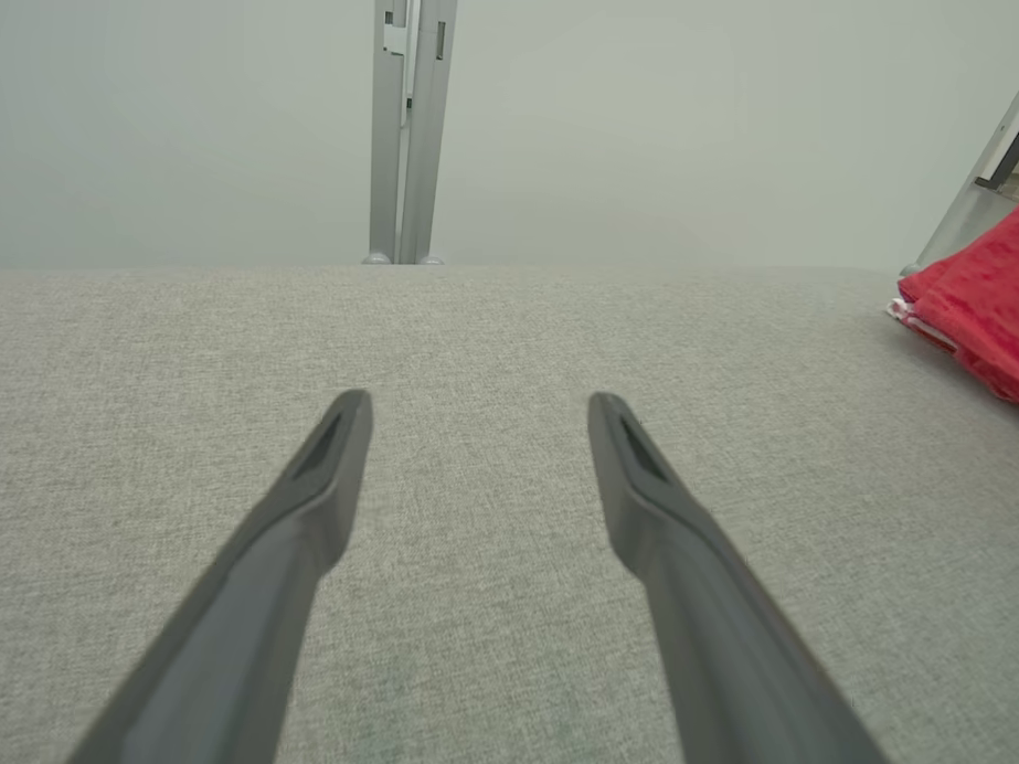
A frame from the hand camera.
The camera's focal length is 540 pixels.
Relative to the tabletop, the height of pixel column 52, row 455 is 0 mm.
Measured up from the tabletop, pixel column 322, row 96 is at 38 mm.
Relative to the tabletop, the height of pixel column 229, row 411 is 0 mm.
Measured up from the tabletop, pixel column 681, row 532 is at 104 mm.
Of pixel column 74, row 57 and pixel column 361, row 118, pixel column 361, row 118 is lower.
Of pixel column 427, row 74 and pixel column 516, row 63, pixel column 516, row 63 is higher.
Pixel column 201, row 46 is 75 mm above the tabletop.
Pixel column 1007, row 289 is 53 mm above the tabletop.
